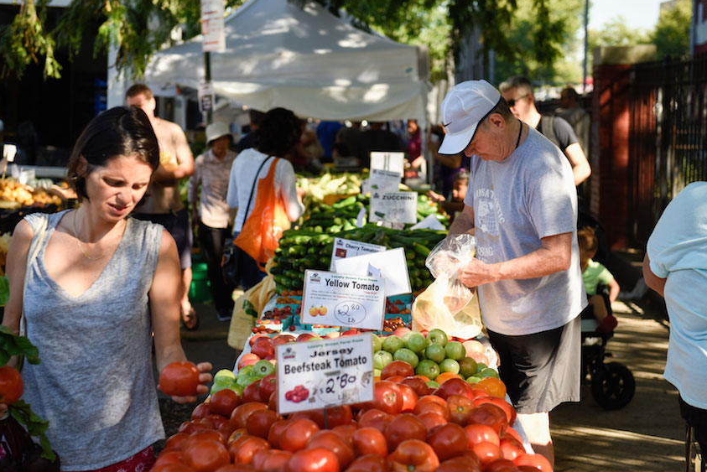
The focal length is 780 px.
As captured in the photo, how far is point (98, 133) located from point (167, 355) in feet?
2.33

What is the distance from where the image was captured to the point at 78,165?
2.33 metres

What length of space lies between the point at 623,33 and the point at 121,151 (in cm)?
7291

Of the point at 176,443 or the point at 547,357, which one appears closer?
the point at 176,443

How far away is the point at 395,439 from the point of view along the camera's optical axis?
81.7 inches

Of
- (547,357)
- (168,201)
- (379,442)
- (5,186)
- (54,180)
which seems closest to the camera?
(379,442)

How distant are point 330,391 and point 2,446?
0.94 meters

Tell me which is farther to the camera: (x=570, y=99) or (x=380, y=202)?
(x=570, y=99)

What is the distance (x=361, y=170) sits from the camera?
417 inches

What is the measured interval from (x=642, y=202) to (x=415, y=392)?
28.1 ft

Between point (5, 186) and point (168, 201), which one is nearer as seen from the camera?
point (168, 201)

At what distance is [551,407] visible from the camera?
339cm

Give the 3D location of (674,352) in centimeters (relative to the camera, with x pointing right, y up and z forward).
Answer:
(108, -39, 264)

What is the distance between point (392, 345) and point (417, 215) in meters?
3.15

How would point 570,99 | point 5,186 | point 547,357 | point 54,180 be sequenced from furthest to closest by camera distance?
1. point 54,180
2. point 570,99
3. point 5,186
4. point 547,357

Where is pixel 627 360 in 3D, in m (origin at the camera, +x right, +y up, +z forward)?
(2.35, -1.06, 6.70)

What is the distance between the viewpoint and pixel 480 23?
10.5 meters

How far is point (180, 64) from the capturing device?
31.2 feet

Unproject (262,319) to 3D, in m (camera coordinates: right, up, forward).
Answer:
(-0.48, -0.45, 4.16)

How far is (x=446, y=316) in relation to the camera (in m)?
3.59

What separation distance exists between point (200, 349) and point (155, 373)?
0.85 metres

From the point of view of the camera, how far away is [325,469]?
5.98 feet

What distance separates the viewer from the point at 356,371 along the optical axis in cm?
218
